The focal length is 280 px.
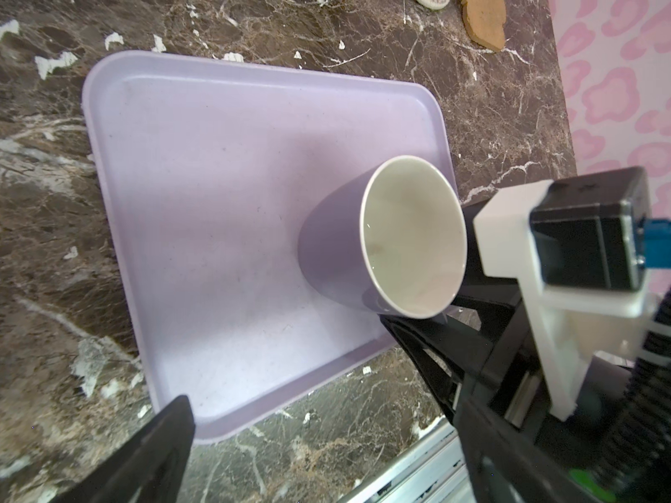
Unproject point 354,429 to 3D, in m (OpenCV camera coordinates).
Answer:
(0.015, 0.138, 0.234)

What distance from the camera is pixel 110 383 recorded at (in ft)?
0.493

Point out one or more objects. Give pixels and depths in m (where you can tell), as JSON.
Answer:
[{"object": "tray", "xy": [201, 152], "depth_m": 0.183}, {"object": "lavender cup", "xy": [336, 243]}]

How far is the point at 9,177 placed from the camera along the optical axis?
13.5 cm

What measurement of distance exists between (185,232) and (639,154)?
0.751 meters

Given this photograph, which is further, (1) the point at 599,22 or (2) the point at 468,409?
(1) the point at 599,22

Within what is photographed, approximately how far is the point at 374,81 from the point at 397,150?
0.063 metres

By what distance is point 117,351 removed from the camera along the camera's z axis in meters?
0.153

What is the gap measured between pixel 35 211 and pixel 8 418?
96 mm

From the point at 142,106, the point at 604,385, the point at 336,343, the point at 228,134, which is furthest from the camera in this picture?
the point at 336,343

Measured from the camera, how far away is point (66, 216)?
146 mm

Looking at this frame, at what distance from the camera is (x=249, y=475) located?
0.186 metres

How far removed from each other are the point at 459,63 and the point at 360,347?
35.1cm

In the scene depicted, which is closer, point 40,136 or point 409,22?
point 40,136

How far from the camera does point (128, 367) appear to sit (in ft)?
0.510

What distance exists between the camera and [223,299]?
0.183 m

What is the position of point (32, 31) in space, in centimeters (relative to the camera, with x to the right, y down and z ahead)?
(-16.4, -11.2, 14.5)

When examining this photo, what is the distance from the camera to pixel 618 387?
129 millimetres
